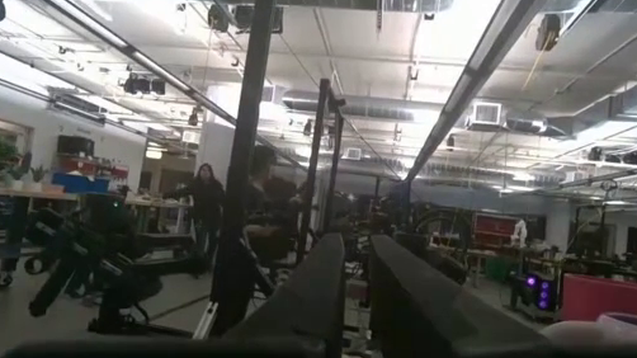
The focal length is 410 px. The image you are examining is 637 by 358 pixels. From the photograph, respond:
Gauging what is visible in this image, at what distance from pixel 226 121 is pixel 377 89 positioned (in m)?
2.006

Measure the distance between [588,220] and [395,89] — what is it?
279.6cm

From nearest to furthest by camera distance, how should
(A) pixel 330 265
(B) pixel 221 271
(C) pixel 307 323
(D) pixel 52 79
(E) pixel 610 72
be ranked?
1. (C) pixel 307 323
2. (A) pixel 330 265
3. (B) pixel 221 271
4. (E) pixel 610 72
5. (D) pixel 52 79

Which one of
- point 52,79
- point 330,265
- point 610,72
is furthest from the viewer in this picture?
point 52,79

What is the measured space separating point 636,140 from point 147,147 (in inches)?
234.90

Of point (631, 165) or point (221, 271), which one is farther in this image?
point (631, 165)

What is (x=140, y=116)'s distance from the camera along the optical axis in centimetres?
525.1

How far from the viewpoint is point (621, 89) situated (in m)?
4.113

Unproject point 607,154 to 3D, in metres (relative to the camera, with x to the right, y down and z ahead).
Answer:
(3.515, -0.299, 5.102)

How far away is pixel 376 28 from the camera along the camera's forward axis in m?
3.715

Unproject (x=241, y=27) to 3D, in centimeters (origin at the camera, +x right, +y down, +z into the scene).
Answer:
(-67.2, -131.9, 361.7)

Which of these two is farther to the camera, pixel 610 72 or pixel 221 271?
pixel 610 72

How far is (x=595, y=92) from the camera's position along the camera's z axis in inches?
166.72

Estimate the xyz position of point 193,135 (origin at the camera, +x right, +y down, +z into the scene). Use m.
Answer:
(-1.649, -0.574, 5.419)

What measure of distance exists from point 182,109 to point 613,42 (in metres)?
4.590

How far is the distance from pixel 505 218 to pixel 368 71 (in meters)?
2.426

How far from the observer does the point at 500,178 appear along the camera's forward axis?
17.113 feet

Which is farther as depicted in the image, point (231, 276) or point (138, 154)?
point (138, 154)

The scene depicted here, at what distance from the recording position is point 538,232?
5003 mm

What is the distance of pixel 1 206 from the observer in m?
4.038

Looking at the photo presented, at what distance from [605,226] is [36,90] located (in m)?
7.033

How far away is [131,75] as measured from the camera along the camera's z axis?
512.5 cm

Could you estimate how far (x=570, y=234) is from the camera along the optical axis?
16.398 feet
